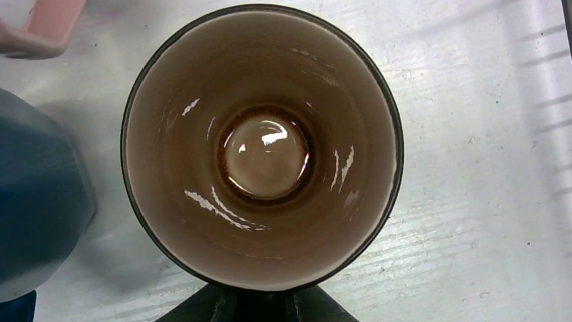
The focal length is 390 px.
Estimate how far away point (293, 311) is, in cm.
9.1
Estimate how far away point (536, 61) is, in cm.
17.1
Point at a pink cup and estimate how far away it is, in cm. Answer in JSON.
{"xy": [54, 13], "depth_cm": 11.0}
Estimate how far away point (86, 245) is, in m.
0.171
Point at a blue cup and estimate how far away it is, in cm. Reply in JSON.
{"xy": [19, 214], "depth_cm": 10.0}
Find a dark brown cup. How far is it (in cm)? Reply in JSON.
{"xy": [261, 147], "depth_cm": 14.8}
